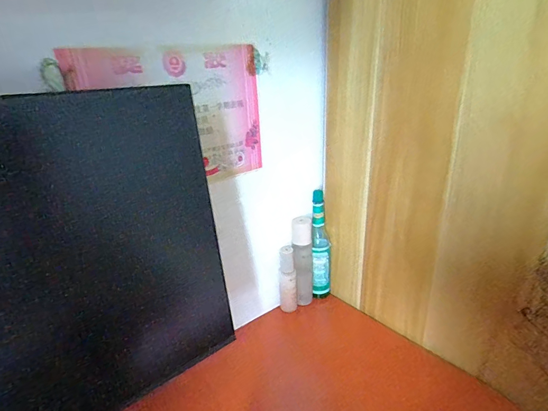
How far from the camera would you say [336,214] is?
0.697 meters

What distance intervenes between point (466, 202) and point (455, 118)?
0.394 ft

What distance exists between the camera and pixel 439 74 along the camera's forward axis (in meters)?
0.485

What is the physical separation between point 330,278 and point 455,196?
1.071ft

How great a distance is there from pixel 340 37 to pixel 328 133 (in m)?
0.167

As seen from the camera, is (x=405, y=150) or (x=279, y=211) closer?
(x=405, y=150)

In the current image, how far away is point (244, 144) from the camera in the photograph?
576 millimetres

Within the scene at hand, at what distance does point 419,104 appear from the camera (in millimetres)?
519

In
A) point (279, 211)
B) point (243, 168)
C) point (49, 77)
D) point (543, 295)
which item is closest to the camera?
point (49, 77)

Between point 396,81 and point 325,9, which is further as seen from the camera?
point 325,9

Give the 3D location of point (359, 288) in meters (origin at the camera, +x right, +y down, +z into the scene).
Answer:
(0.173, 0.168, 0.698)

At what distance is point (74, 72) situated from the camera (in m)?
0.404

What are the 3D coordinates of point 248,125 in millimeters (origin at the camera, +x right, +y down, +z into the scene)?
(-42, -132, 572)

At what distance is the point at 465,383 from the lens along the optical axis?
1.835ft

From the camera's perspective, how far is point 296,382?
2.199 feet

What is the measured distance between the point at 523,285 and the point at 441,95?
27.8 cm

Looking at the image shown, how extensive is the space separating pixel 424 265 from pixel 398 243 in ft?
0.180

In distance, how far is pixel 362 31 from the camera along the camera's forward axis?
1.845 feet

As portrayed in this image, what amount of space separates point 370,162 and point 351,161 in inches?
1.62

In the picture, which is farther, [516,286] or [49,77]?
[516,286]

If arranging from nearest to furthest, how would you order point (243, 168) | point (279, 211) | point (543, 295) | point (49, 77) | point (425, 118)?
point (49, 77)
point (543, 295)
point (425, 118)
point (243, 168)
point (279, 211)

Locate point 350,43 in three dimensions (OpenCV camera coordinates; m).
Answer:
(0.129, -0.273, 0.583)

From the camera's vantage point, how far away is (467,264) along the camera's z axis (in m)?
0.514
